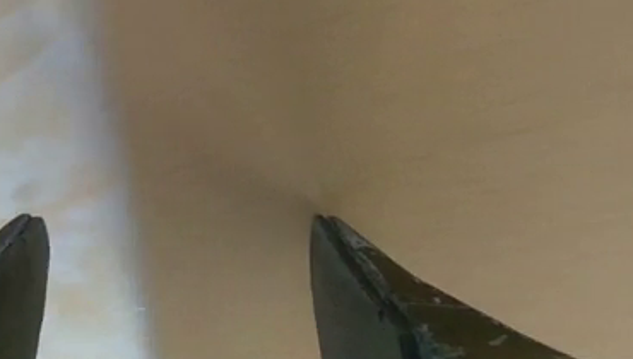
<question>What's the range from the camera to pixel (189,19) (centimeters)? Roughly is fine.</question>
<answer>16 centimeters</answer>
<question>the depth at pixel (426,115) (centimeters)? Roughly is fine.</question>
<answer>18 centimeters</answer>
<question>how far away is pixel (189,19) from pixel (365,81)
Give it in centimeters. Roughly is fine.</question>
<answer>4 centimeters</answer>
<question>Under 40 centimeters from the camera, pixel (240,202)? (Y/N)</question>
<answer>Y</answer>
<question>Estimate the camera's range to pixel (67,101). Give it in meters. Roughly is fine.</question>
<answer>0.16 meters</answer>
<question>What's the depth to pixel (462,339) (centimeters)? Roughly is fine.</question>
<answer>9 centimeters</answer>
